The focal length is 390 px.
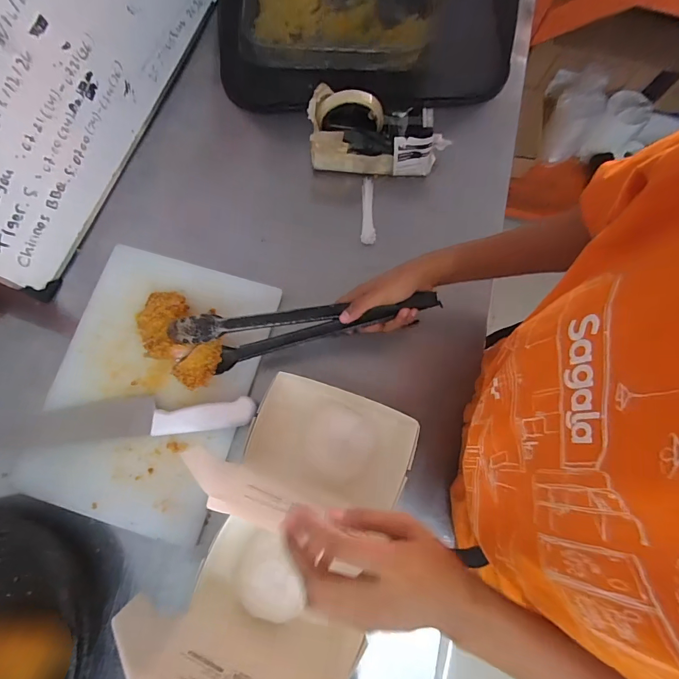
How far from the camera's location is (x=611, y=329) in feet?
0.755

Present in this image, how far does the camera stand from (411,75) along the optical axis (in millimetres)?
531

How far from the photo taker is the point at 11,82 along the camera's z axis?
1.407ft

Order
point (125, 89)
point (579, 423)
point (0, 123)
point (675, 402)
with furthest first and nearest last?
point (125, 89) > point (0, 123) > point (579, 423) > point (675, 402)

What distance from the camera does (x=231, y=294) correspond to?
1.740 ft

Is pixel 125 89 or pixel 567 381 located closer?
pixel 567 381

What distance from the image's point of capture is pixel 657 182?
23.4 cm

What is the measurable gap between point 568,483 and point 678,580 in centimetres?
6.0

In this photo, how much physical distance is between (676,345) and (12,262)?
2.144ft

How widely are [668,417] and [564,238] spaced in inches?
10.67

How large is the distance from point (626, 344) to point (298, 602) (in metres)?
0.445

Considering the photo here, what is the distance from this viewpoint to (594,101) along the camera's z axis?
1.355 metres

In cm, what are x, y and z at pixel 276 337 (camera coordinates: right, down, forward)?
(-7.8, -0.2, 46.6)

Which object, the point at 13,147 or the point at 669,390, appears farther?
the point at 13,147

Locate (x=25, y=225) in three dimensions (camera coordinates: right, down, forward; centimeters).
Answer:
(-40.5, -14.7, 47.7)

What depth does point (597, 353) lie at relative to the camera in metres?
0.235

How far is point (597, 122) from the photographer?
4.288ft

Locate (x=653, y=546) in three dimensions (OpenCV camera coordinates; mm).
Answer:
(147, 98, 191)

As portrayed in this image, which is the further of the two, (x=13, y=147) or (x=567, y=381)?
(x=13, y=147)

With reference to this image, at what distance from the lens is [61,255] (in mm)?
521

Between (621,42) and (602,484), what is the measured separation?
5.002 feet

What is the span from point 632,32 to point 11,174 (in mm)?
1575

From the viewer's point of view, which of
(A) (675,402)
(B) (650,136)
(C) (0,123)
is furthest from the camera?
(B) (650,136)
